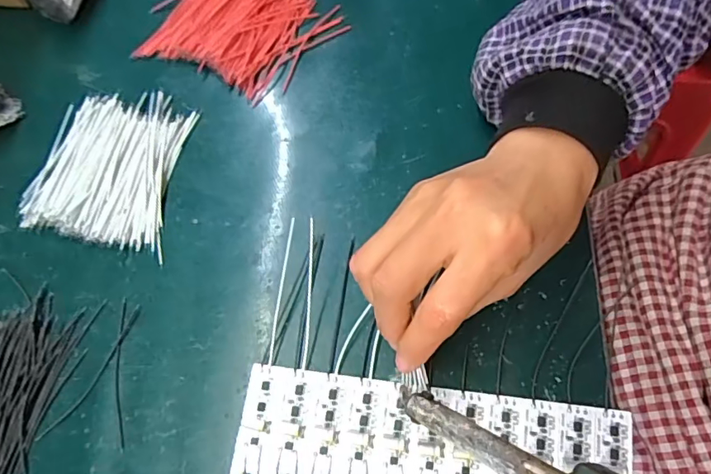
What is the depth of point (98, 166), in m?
0.30
